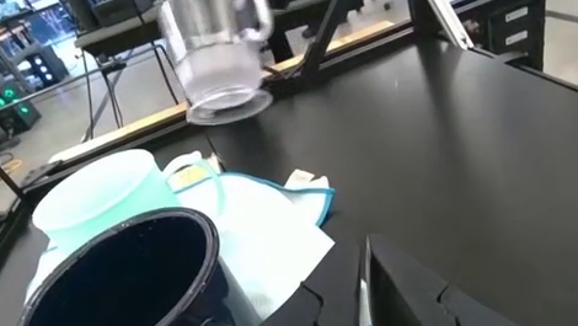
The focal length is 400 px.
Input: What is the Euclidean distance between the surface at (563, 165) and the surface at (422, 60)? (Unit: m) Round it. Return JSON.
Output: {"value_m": 0.32}
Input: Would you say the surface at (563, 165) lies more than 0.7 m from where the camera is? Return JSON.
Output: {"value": false}
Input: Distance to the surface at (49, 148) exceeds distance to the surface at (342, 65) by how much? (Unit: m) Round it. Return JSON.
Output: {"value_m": 2.65}
